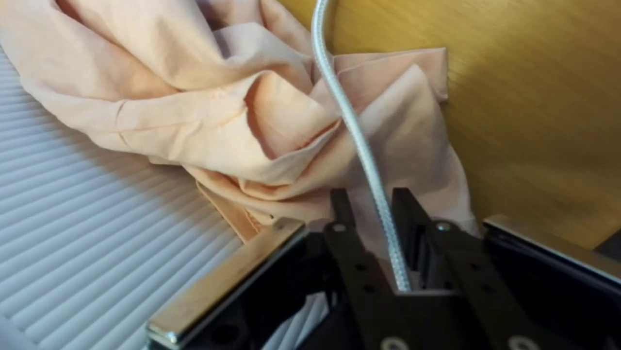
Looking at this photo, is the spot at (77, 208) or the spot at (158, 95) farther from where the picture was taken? the spot at (158, 95)
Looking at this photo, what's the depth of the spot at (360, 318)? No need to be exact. ~0.08 meters
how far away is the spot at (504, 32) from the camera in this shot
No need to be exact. ~0.16 meters
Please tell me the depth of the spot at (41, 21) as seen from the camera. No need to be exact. ~0.17 meters
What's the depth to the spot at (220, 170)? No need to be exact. ~0.17 meters
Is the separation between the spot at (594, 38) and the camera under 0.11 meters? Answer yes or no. no
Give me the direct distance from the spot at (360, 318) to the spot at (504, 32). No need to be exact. ~0.15 meters
